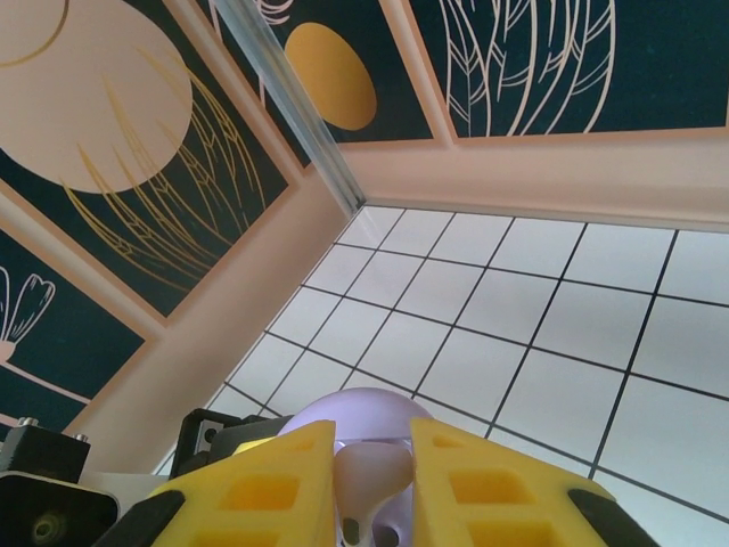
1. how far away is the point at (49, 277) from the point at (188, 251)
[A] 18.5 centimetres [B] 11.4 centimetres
[A] 18.5 centimetres
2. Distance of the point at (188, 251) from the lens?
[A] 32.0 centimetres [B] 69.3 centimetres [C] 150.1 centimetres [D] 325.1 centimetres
[B] 69.3 centimetres
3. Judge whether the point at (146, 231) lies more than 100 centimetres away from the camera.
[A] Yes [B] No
[B] No
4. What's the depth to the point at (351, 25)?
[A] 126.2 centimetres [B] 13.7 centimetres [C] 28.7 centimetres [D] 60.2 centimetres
[D] 60.2 centimetres
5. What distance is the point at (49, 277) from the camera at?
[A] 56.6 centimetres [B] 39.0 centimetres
[A] 56.6 centimetres
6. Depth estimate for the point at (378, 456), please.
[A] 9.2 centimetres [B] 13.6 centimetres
[A] 9.2 centimetres
